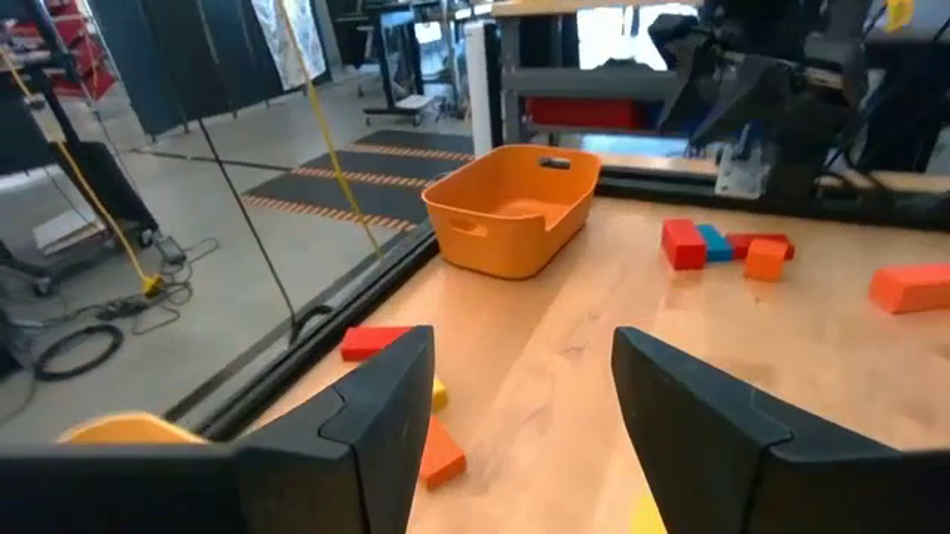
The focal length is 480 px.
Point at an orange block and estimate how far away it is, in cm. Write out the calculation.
Pixel: (909, 287)
Edge pixels: (909, 266), (909, 312)
Size in pixels = 312 − 266 = 46 px
Physical size ≈ 4.0 cm
Depth = focal length × physical size / size in pixels = 480 × 4.0 / 46 = 41.7 cm
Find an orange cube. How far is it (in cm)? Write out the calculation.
Pixel: (766, 251)
Edge pixels: (760, 280), (770, 241)
Size in pixels = √((770 − 760)² + (280 − 241)²) = 40 px
Physical size ≈ 3.8 cm
Depth = focal length × physical size / size in pixels = 480 × 3.8 / 40 = 45.6 cm
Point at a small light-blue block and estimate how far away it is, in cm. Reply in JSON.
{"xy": [717, 245], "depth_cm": 49.8}
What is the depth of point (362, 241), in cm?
243.5
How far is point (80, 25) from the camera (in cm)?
392.9
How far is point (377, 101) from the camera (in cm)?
465.1
